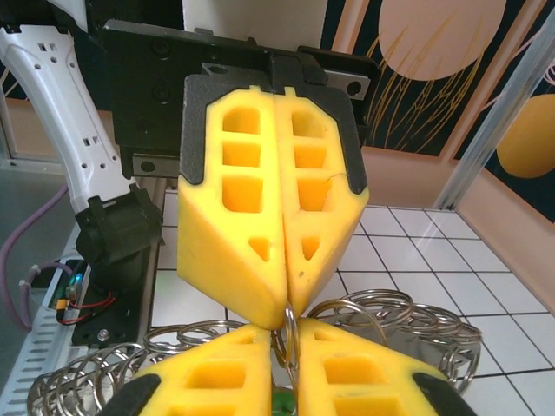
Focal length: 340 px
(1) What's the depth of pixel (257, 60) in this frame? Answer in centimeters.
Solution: approx. 11.8 cm
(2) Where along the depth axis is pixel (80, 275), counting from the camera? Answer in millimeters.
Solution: approx. 466 mm
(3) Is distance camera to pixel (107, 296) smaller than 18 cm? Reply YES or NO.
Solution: NO
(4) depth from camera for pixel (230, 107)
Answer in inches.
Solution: approx. 3.8 in
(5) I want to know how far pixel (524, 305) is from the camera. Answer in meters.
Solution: approx. 0.632 m
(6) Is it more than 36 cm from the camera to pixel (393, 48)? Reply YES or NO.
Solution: YES
